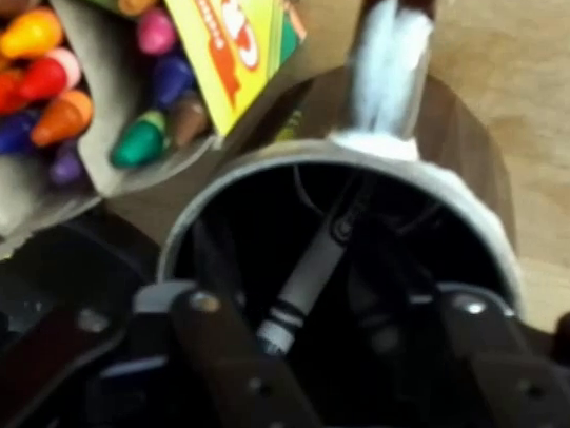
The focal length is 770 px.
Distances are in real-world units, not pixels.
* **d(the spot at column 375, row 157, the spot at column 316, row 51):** 0.102 m
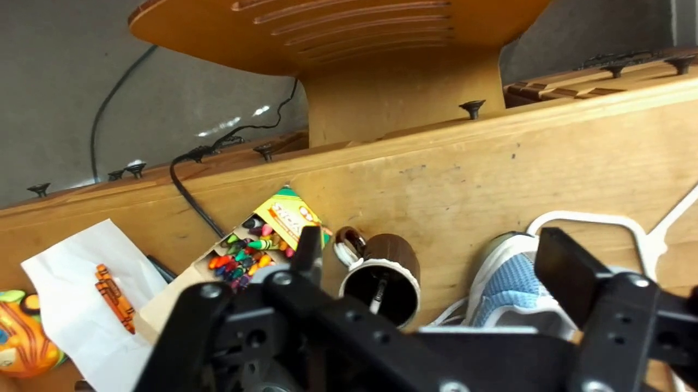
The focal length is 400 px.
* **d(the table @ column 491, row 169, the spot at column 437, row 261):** 0.113 m
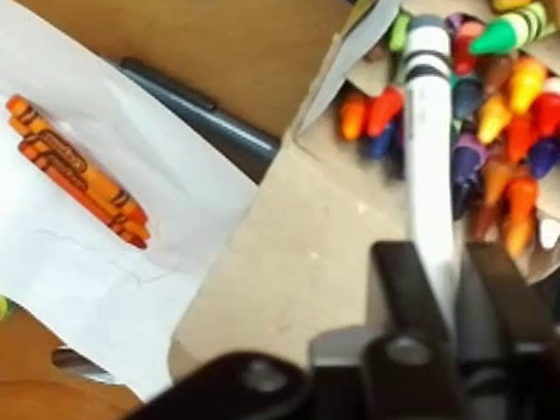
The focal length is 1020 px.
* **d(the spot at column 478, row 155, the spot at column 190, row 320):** 0.083 m
